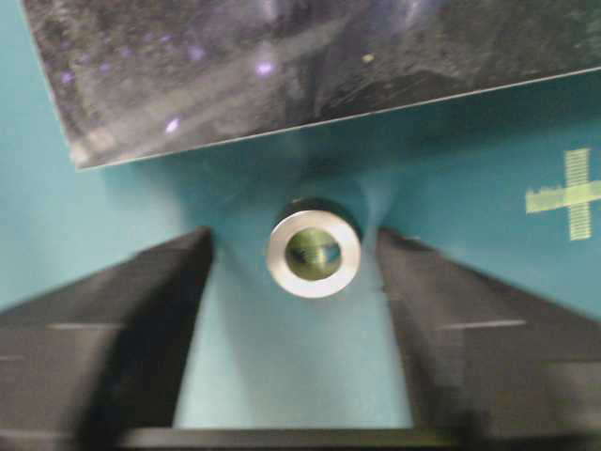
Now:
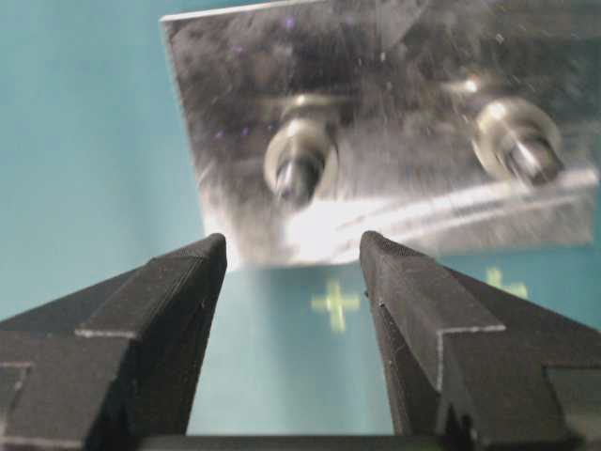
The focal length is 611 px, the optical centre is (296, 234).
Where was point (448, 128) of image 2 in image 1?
out of view
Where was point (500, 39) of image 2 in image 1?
out of view
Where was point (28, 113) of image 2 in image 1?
out of view
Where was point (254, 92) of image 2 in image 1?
out of view
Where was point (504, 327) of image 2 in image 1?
on the gripper
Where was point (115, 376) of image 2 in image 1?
on the gripper
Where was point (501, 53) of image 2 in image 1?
out of view
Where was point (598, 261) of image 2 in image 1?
out of view
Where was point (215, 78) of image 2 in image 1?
out of view
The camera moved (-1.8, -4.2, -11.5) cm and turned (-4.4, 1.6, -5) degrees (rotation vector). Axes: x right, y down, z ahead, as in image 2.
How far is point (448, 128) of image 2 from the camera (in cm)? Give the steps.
Match in image 1: out of view, so can't triangulate
Depth ≈ 21.8 cm
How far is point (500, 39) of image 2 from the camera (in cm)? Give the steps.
Match in image 1: out of view, so can't triangulate
Depth ≈ 20.4 cm
